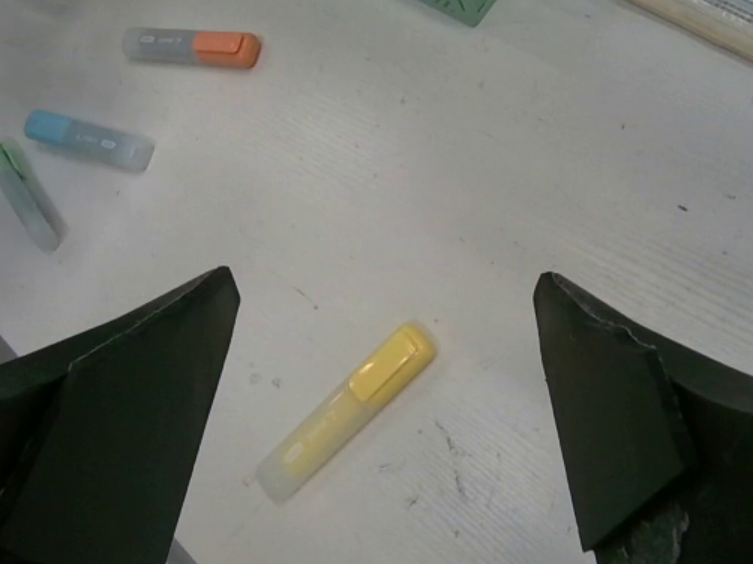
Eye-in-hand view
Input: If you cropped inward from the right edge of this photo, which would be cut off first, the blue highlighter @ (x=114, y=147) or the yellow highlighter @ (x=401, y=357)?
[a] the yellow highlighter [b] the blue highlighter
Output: a
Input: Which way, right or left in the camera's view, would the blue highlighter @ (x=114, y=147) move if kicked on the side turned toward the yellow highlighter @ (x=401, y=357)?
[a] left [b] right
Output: a
